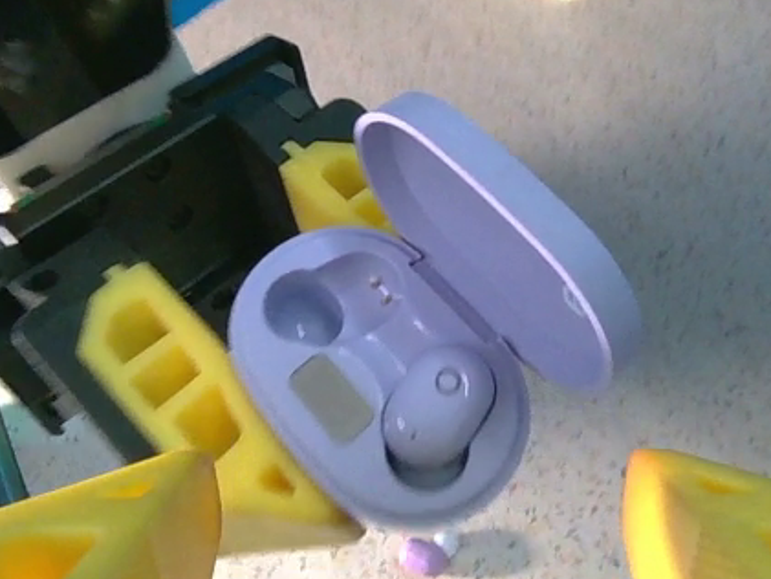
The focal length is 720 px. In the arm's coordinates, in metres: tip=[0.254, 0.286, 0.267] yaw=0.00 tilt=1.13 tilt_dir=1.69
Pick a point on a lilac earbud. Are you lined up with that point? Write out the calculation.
Lilac earbud: pixel (433, 416)
Spot straight below the gripper: (460, 535)
Offset right in the image ~ -0.002 m
Offset up in the image ~ 0.017 m
Image right, in the arm's axes = (cos(yaw), sin(yaw)) = (cos(0.00), sin(0.00)) = (1.000, 0.000)
Image up, in the arm's axes = (-sin(yaw), cos(yaw)) = (0.000, 1.000)
Move = offset right * image right + offset up * image up = -0.002 * (1.000, 0.000) + 0.017 * (0.000, 1.000) = (-0.002, 0.017) m
Target = tip + move = (0.254, 0.286) + (-0.002, 0.017) = (0.252, 0.303) m
Distance to move = sqrt((-0.002)**2 + 0.017**2) = 0.017 m
Lined up (within 0.02 m)? 0.017 < 0.02, so yes
